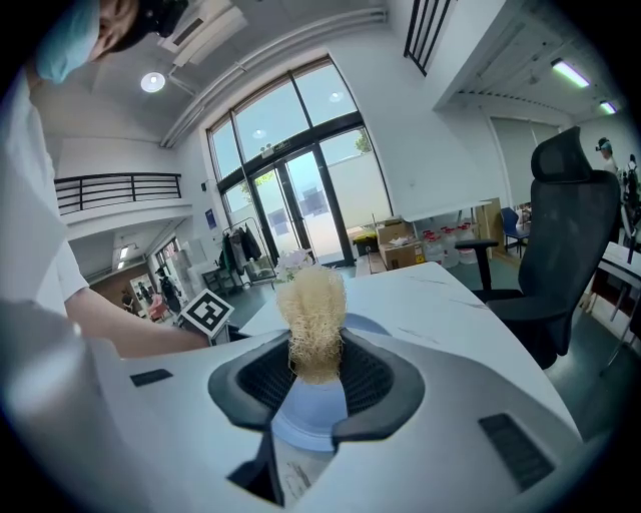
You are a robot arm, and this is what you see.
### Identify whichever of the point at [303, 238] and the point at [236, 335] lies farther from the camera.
The point at [303, 238], I'd say.

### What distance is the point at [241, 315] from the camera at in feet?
Approximately 7.4 ft.

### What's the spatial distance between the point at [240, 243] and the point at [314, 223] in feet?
approx 5.1 ft

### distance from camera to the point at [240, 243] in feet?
Looks like 9.5 ft.

